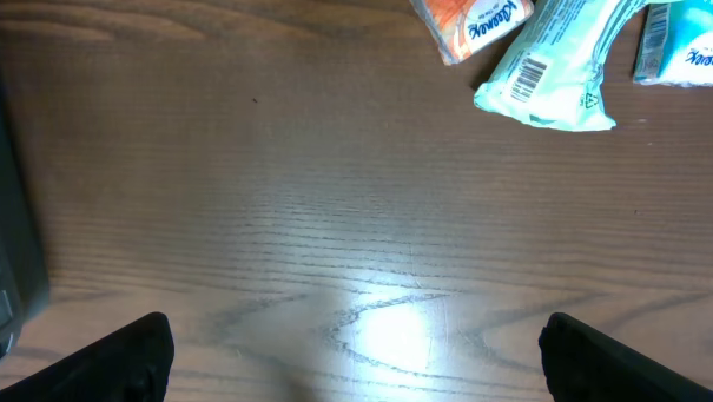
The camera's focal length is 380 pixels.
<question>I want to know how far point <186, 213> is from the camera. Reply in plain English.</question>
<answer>It's about 27.5 cm away.</answer>
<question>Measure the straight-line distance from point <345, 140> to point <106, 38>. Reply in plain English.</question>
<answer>Close to 17.0 cm.</answer>
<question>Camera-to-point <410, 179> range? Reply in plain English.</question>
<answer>About 26.7 cm from the camera.</answer>
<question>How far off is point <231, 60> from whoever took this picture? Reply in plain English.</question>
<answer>Roughly 24.9 cm from the viewpoint.</answer>
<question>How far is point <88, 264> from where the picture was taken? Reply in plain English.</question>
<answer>I'd say 28.6 cm.</answer>
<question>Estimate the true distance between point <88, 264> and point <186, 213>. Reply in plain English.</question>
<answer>About 9.0 cm.</answer>
